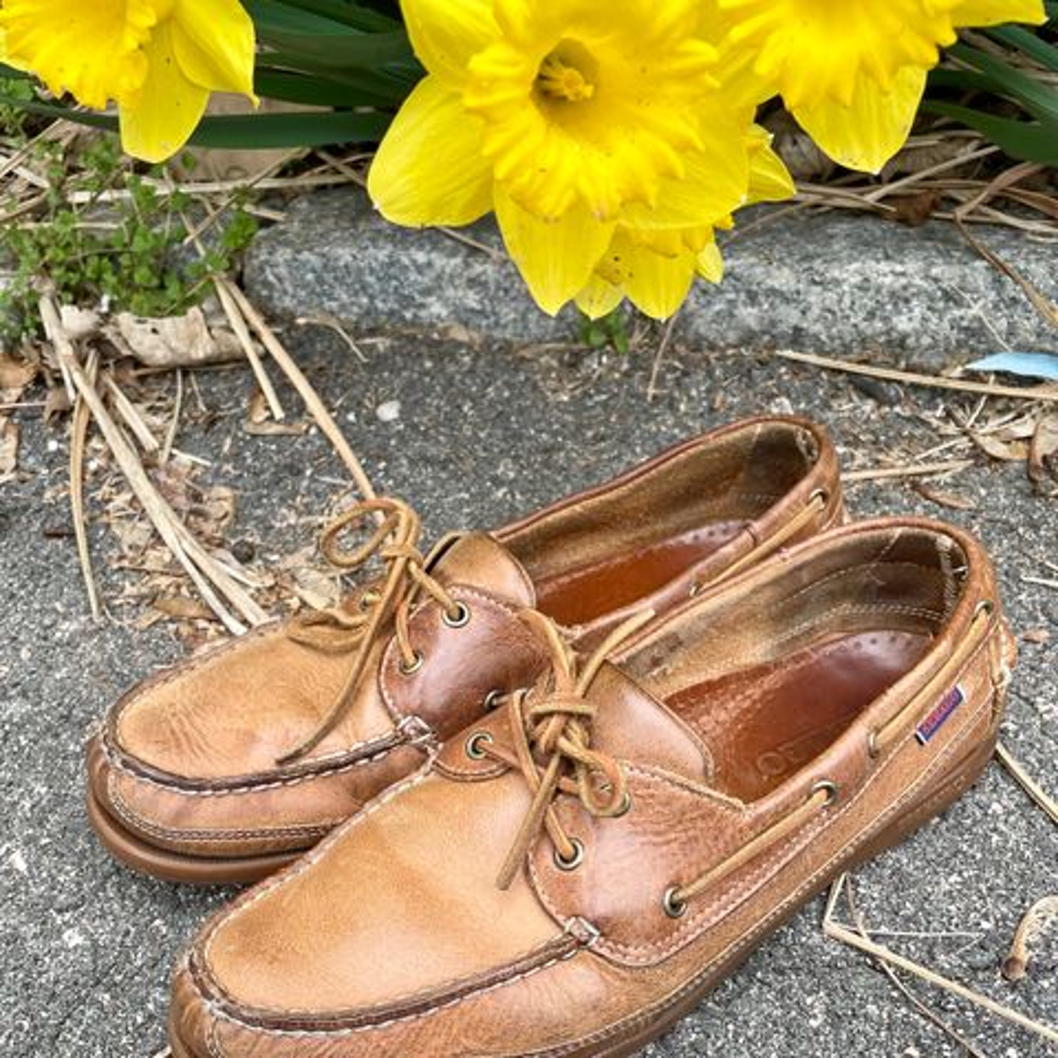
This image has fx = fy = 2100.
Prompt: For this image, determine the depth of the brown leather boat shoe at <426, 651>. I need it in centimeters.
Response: Roughly 64.4 cm.

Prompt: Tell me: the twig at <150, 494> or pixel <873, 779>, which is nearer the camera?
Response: I'd say pixel <873, 779>.

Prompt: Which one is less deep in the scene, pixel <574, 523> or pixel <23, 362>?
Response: Pixel <574, 523> is nearer the lens.

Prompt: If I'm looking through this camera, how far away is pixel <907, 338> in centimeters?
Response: Roughly 82.7 cm.

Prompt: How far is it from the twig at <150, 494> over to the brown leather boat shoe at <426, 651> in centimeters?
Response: My estimate is 20.3 cm.

